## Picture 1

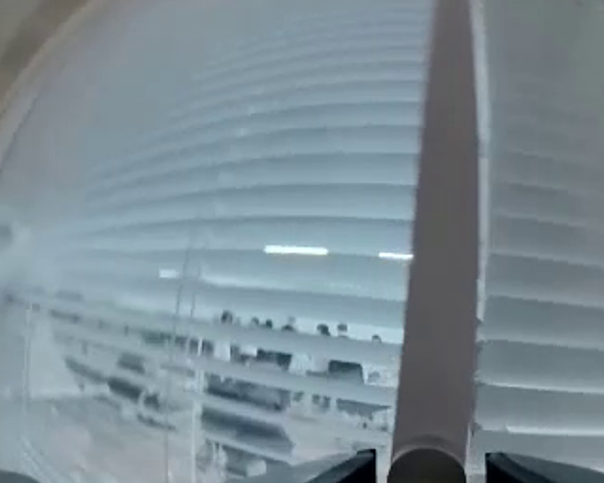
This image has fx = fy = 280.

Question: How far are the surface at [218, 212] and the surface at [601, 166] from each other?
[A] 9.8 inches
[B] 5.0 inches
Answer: A

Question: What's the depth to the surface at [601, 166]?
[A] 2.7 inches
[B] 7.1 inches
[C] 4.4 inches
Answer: C

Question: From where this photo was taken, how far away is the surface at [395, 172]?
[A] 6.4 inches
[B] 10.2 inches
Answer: A

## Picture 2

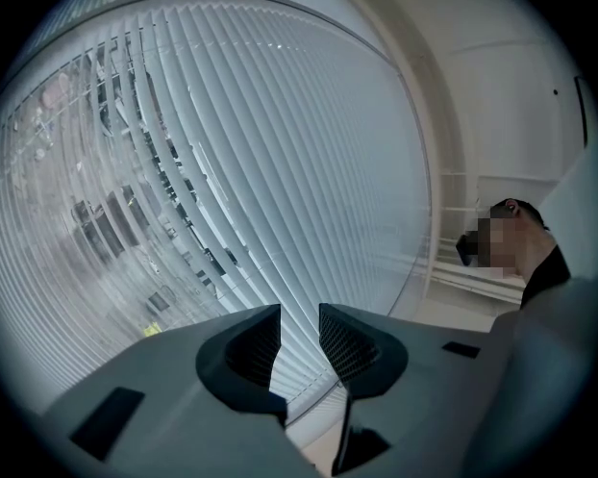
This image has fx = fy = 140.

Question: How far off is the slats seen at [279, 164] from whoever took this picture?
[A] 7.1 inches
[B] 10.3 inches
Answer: A

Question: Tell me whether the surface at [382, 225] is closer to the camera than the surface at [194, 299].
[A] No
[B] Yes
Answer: A

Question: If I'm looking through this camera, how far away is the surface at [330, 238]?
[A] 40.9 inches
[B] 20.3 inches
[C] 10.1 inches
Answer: C

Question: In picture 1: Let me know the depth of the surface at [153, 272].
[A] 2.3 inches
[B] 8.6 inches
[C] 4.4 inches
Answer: B

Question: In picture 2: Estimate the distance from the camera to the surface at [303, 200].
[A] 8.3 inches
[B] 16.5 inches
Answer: A

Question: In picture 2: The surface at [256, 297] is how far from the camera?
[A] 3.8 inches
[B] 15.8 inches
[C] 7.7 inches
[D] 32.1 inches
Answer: C

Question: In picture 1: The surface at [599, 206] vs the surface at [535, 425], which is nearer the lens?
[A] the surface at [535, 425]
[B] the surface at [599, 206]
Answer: A

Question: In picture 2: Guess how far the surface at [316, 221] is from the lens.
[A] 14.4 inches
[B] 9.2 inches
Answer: B

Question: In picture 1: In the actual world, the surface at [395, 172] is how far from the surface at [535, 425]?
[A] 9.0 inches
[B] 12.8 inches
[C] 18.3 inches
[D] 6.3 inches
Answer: D

